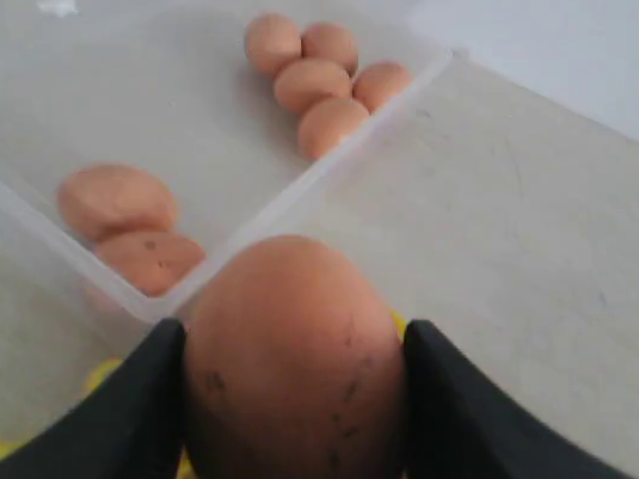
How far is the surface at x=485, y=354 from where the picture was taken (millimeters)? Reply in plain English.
Estimated at 329mm.
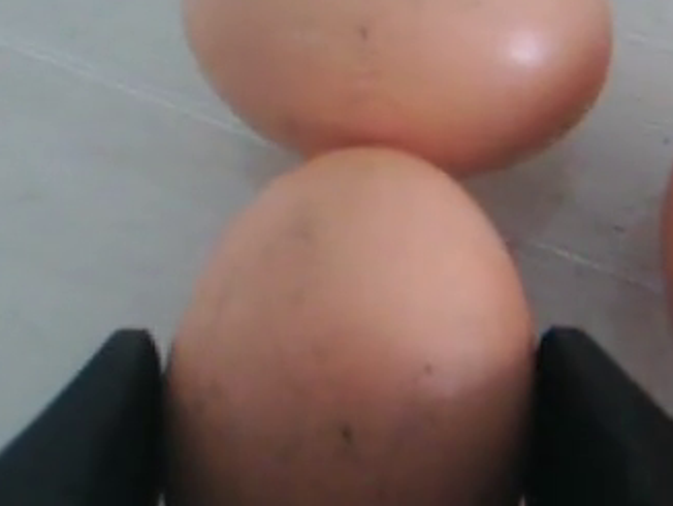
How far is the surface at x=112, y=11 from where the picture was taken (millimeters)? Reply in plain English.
Estimated at 178mm.
